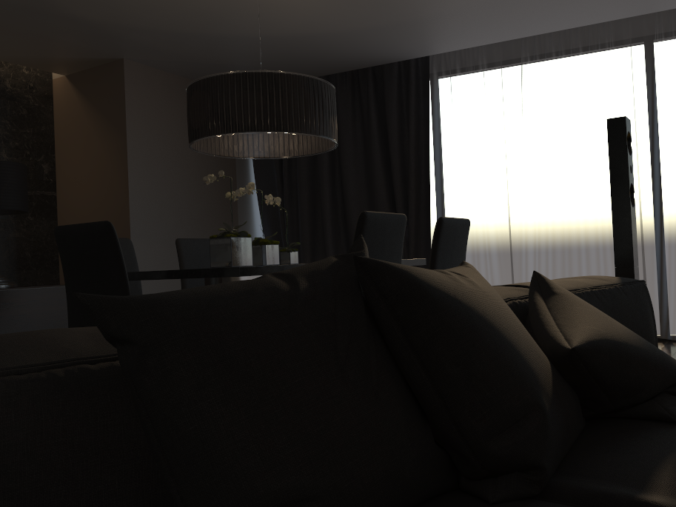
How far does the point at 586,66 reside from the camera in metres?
5.33

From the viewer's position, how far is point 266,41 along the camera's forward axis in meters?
5.12

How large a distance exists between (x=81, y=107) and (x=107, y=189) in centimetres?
79

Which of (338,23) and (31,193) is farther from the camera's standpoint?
(31,193)

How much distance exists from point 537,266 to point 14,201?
4.16m

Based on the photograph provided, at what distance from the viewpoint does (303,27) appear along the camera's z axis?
4.83 meters

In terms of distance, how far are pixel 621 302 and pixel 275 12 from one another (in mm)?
3471

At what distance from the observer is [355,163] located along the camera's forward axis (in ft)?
20.4

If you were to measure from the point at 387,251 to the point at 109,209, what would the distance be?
11.5 ft

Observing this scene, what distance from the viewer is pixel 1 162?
501 centimetres

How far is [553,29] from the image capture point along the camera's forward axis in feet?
16.1

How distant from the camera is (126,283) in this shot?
266cm

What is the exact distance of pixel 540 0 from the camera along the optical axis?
435cm

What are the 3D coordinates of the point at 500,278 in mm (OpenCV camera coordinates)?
(1450, 225, 5705)

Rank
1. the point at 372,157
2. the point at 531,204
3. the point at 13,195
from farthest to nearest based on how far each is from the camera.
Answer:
the point at 372,157 > the point at 531,204 > the point at 13,195

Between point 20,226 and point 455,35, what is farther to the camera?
point 20,226

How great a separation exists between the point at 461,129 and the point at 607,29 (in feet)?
4.86

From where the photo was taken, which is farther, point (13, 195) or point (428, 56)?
point (428, 56)

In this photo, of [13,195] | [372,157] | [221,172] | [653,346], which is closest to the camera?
[653,346]

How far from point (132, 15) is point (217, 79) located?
168cm

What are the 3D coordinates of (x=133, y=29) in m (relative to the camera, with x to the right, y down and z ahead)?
(-1.46, -1.61, 4.84)

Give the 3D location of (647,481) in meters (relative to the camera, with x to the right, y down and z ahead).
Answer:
(0.42, 0.31, 0.85)

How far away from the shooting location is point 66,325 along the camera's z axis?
5264 mm
